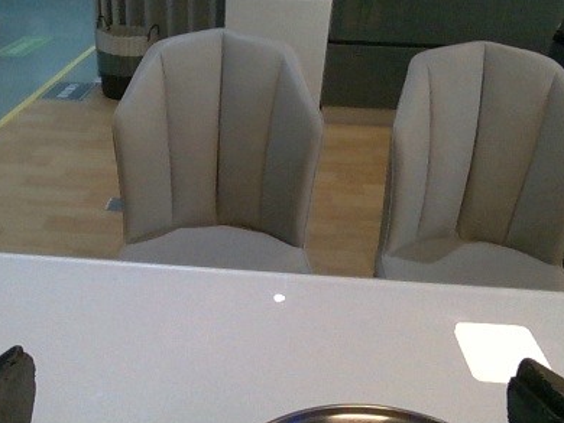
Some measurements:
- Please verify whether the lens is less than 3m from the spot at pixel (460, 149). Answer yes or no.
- yes
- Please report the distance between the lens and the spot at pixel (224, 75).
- It's about 1.37m away.
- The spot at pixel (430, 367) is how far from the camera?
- Close to 0.65m.
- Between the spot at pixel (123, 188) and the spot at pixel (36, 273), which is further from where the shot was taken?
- The farther one is the spot at pixel (123, 188).
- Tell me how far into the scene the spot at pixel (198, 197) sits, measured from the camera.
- Maybe 1.47m.
